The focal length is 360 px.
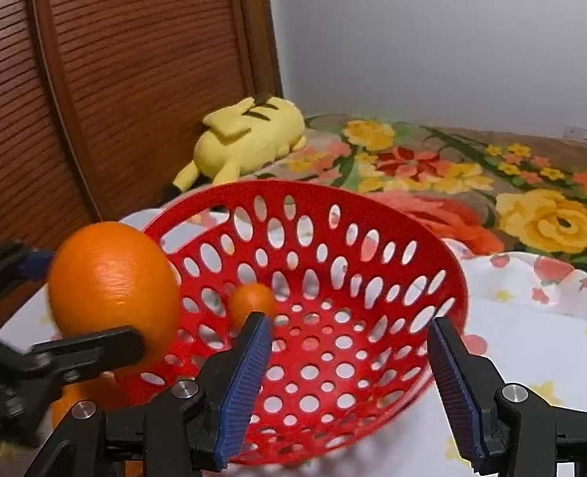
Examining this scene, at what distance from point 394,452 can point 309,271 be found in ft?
0.598

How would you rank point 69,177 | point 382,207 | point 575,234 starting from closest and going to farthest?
point 382,207 → point 575,234 → point 69,177

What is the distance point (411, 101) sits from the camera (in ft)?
6.361

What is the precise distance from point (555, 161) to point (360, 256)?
106.4 cm

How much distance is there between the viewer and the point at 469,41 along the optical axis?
1.540m

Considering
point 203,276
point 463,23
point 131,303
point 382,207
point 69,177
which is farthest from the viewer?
point 463,23

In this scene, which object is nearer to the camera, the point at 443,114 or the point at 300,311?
the point at 300,311

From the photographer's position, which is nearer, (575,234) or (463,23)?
(575,234)

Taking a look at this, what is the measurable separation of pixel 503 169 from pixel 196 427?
3.799 ft

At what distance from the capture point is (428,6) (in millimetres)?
1531

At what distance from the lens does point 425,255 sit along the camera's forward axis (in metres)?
0.240

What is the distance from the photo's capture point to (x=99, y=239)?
0.166 metres

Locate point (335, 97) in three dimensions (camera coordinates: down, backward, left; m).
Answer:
(-0.904, -2.183, -0.254)

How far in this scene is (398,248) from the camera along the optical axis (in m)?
0.268

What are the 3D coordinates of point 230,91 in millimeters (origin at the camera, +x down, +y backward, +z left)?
(-510, -1181, 236)

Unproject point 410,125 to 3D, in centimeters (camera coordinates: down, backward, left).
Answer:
(-43.5, -128.3, -44.2)

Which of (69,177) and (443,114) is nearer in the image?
(69,177)

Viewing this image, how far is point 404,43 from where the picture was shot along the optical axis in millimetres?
1735

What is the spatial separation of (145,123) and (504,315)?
97.7 cm

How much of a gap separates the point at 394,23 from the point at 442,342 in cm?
207.1

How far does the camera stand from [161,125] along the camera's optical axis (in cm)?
97.8

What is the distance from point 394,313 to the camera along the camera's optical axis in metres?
0.259

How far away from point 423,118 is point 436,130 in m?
0.847
